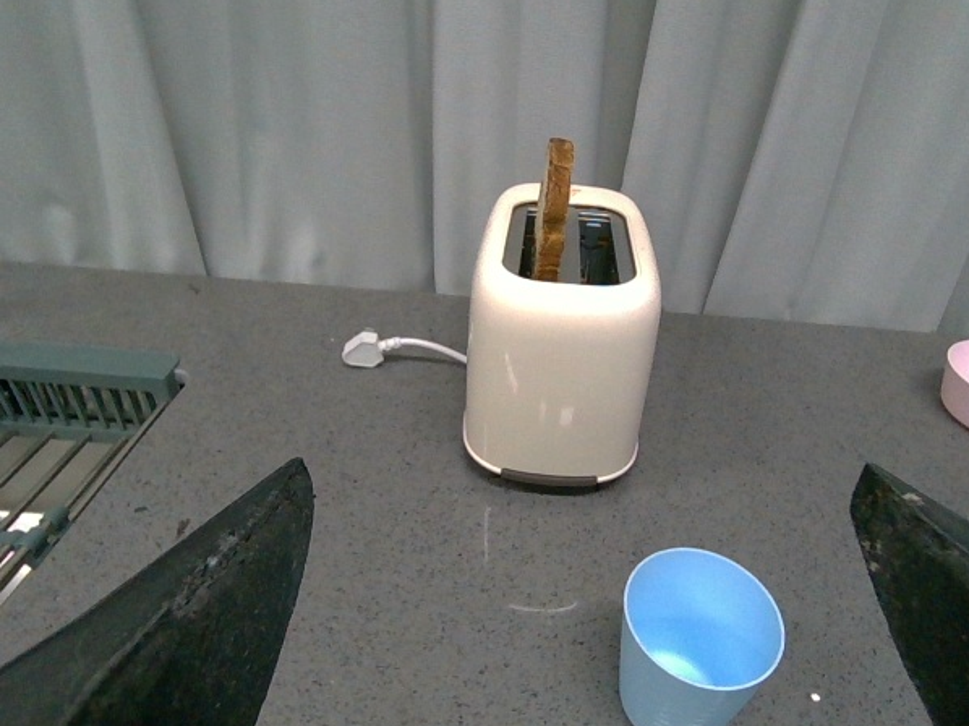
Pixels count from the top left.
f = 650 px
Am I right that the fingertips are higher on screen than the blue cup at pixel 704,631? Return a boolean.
True.
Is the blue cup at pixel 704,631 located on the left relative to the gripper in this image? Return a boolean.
False
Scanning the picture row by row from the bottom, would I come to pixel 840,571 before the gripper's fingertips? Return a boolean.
True.
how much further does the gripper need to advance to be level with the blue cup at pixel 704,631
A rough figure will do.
6 in along the approach axis.
